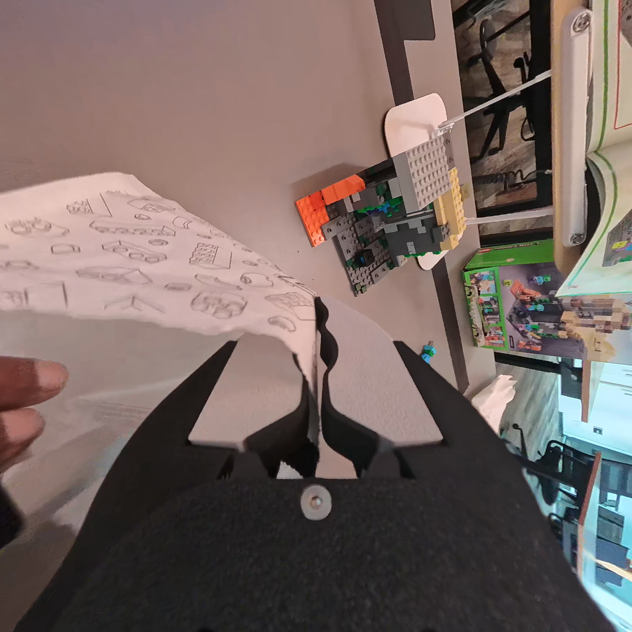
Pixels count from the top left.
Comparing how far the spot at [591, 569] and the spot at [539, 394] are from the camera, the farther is the spot at [539, 394].
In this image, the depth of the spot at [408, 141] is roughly 36.3 cm.
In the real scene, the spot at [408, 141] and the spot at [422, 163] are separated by 17.6 cm, point to point.
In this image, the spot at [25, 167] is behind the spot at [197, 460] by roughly 9.3 cm.
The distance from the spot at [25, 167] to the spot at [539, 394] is 518.4 cm.
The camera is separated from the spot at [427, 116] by 38.5 cm.
